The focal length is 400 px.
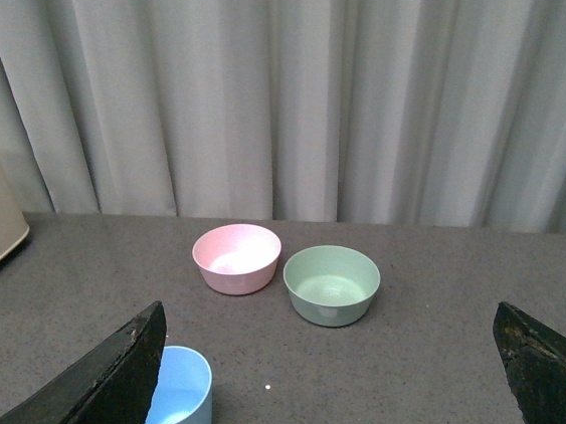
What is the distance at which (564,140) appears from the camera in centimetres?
60.3

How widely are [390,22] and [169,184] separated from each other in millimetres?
441

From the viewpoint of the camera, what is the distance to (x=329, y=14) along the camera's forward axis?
545 millimetres

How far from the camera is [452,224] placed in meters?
0.716

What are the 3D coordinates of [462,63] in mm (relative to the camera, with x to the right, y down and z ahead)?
(271, -224, 601)

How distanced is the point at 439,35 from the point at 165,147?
465 millimetres

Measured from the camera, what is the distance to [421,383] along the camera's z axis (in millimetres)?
404

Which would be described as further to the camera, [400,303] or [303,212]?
[303,212]

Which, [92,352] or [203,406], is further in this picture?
[203,406]

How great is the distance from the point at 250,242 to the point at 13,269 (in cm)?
35.2

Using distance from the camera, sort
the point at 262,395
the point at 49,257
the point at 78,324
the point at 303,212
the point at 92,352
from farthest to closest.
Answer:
the point at 303,212, the point at 49,257, the point at 78,324, the point at 262,395, the point at 92,352

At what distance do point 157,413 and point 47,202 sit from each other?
52.8 cm

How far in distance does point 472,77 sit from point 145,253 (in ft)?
1.851

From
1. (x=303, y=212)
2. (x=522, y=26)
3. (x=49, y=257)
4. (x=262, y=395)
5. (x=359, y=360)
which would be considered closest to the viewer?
(x=262, y=395)

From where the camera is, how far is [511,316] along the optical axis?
9.2 centimetres

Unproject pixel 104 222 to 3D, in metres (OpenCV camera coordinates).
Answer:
(-0.314, 0.019, 0.705)

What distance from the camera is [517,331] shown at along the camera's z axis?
0.290ft

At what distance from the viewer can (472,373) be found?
0.415m

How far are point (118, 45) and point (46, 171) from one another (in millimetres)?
263

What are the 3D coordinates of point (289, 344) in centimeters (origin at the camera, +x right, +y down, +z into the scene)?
(0.7, 15.1, 45.4)

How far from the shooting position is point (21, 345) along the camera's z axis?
461mm

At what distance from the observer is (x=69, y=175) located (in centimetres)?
69.0
